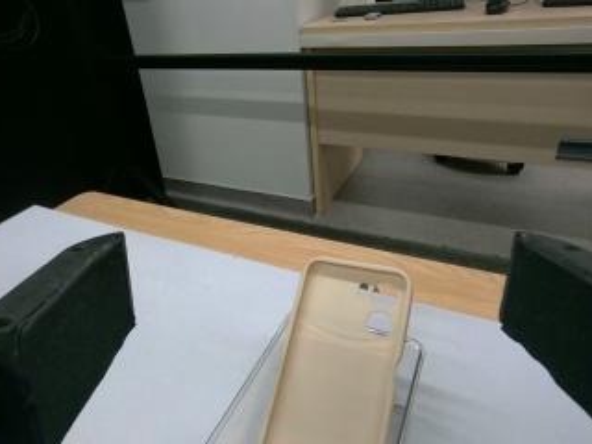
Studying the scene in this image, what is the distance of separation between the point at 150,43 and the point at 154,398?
5.214 ft

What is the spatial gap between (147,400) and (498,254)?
54.32 inches

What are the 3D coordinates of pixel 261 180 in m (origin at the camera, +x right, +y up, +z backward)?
(-0.150, 0.181, -1.748)

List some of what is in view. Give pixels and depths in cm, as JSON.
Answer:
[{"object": "phone case", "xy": [343, 361], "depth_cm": 27.6}]

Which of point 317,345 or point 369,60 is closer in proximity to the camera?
point 317,345

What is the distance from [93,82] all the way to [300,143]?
0.781 meters

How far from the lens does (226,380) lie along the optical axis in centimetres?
34.1

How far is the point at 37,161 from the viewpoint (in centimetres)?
136.0

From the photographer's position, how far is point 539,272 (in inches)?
3.32

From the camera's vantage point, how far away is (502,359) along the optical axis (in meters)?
0.339

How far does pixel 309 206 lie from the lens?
5.627 feet

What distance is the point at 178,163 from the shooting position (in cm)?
190.5

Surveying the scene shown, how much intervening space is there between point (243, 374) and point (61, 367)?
299mm

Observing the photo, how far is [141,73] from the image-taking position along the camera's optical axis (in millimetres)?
1722

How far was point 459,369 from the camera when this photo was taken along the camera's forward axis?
335mm

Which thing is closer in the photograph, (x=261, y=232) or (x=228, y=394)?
(x=228, y=394)

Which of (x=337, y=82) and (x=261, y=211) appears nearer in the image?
(x=337, y=82)

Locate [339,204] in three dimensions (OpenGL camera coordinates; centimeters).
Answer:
(19.1, 7.8, -179.5)
